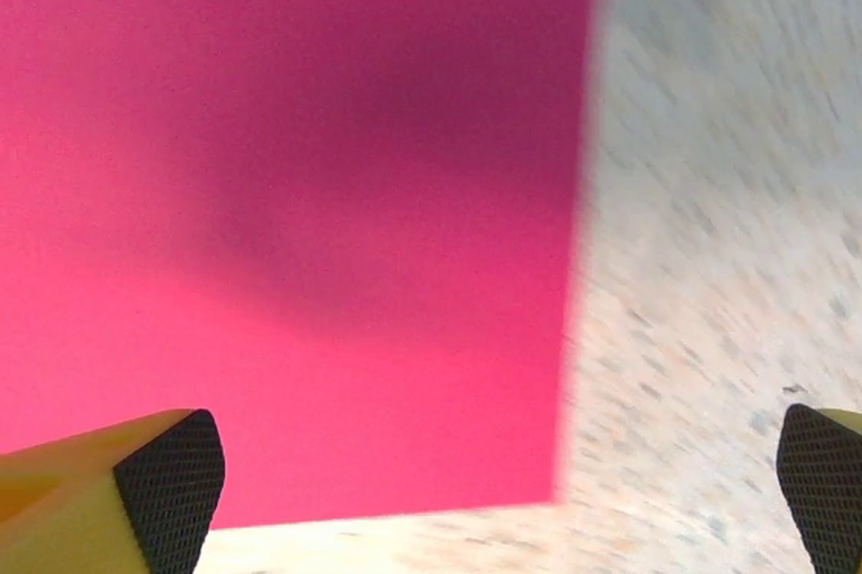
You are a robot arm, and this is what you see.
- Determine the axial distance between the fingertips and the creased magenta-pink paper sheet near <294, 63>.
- about 53mm
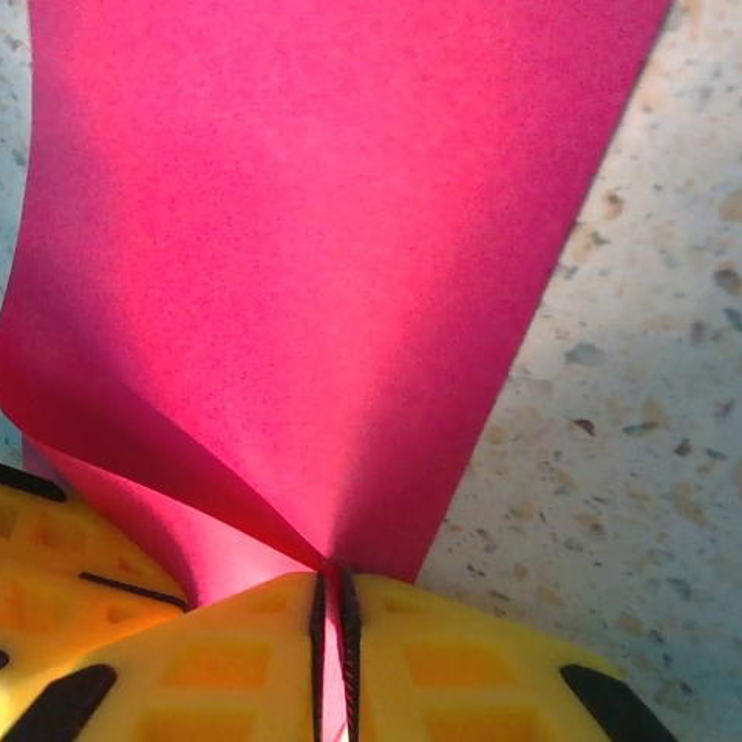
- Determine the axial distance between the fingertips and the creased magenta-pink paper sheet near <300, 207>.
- about 15mm
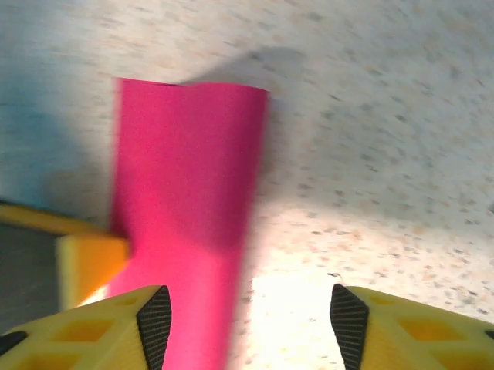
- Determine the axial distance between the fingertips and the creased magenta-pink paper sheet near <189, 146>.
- about 68mm
